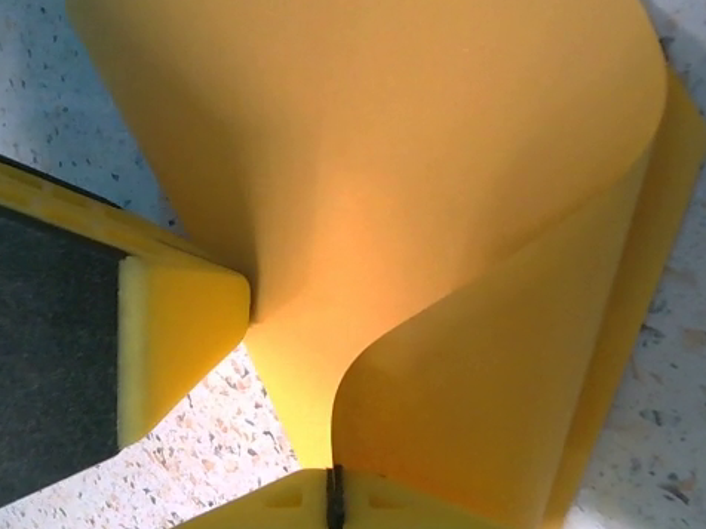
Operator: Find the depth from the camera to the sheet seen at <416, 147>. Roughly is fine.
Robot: The depth is 4 in.
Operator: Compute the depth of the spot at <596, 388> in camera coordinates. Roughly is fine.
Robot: Looks like 4 in.
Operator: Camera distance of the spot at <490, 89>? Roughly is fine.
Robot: 4 in, roughly.
